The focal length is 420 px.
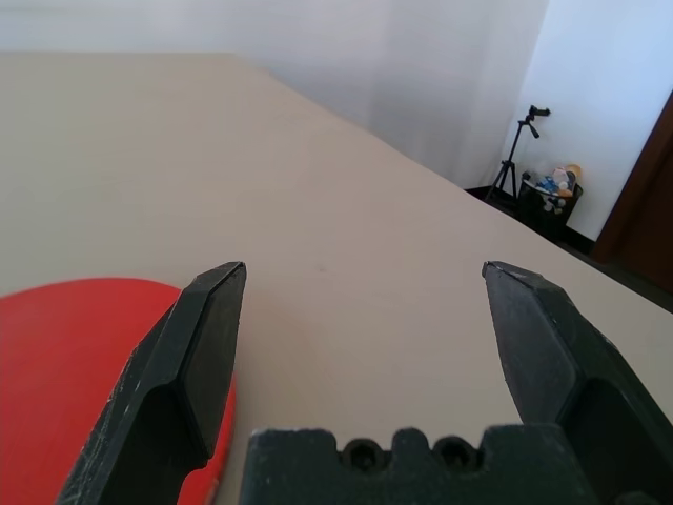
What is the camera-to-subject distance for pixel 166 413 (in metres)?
0.077

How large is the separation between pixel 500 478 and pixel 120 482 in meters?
0.056

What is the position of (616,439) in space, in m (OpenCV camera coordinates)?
(0.050, 0.033, 0.072)

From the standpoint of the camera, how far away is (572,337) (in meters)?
0.083

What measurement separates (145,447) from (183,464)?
0.051ft

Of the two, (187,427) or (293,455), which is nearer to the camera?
(293,455)

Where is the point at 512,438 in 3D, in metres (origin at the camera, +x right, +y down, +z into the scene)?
(0.027, 0.028, 0.062)

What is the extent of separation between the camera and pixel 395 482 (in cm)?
5.6

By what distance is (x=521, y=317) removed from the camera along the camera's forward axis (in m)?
0.098

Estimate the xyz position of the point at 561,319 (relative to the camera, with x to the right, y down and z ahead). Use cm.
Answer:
(4.9, 1.4, 8.7)

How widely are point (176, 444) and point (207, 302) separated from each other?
3.0 cm

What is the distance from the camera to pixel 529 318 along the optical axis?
3.71 inches

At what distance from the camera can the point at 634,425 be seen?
0.224 ft

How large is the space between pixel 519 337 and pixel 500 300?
0.014 metres

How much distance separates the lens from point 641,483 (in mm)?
67

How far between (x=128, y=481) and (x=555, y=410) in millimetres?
79

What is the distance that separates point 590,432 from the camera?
0.254 feet

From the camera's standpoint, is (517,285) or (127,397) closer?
(127,397)

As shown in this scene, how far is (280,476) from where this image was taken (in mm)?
57

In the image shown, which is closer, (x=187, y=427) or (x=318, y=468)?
(x=318, y=468)

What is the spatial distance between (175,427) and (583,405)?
7.8cm
